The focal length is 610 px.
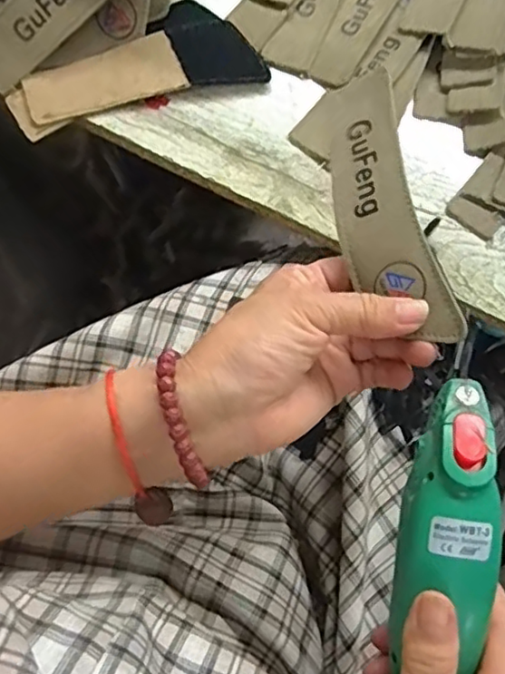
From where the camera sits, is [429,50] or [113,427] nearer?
[113,427]

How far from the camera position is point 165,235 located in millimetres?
891

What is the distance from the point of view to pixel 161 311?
0.392m

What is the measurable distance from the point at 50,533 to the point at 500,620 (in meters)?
0.234

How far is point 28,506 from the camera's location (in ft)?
0.940

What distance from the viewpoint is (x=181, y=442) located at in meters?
0.265

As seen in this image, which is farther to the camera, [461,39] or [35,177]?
[35,177]

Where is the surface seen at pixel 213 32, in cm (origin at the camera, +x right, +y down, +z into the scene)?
(-2.5, -20.4, 42.9)

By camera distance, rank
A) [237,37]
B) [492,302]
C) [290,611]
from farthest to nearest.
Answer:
[237,37], [492,302], [290,611]

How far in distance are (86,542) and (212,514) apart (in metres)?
0.081

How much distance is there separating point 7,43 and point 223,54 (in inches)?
5.42

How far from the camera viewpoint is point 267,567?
1.128 feet

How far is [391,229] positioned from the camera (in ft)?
0.966

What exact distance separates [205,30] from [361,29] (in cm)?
10.5

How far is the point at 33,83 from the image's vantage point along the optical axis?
428mm

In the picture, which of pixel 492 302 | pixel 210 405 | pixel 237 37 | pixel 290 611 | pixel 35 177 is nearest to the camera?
pixel 210 405

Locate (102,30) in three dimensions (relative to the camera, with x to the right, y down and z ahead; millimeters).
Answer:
(-97, -200, 424)

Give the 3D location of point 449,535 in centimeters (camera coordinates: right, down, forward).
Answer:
(8.1, 8.2, 24.2)

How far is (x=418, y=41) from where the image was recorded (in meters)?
0.415

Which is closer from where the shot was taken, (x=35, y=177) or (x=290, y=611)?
(x=290, y=611)

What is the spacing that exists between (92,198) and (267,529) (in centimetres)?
62.3

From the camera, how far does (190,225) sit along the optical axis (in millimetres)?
892

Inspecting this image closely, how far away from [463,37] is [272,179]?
156mm
